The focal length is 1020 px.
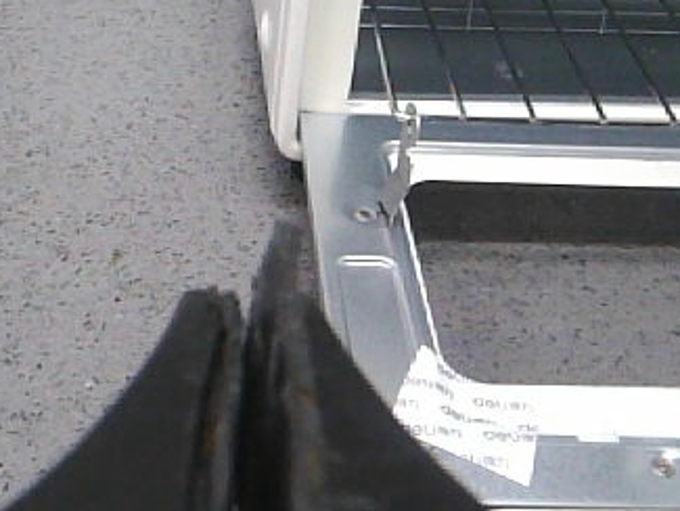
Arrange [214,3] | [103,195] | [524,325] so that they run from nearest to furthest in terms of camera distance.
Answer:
[524,325] → [103,195] → [214,3]

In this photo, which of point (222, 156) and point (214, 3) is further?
point (214, 3)

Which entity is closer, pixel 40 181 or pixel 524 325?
pixel 524 325

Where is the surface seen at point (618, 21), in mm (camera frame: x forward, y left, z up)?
(483, -130, 109)

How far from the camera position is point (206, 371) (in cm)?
9.9

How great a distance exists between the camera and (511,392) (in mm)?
291

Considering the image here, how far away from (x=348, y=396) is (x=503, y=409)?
0.649ft

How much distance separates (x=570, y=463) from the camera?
0.912 feet

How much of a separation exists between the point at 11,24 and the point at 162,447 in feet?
1.43

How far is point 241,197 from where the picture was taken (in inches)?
15.66

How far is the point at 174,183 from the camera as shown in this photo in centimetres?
40.0

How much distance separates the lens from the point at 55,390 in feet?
1.04

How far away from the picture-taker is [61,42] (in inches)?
18.45

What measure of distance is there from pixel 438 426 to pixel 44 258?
159 mm

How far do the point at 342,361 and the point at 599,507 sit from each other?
0.19 metres

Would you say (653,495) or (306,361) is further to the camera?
(653,495)

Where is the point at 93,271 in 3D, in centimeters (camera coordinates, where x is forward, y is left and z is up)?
(35.8, 8.7, -0.6)

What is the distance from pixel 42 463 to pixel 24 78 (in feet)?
0.68

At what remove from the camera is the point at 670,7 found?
500 millimetres

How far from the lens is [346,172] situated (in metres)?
0.35

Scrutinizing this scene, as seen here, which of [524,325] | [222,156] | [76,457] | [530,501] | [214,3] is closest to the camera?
[76,457]

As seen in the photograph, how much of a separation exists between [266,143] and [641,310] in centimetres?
15.8

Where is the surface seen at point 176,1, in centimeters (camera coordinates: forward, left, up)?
(51.2, 8.3, 13.0)
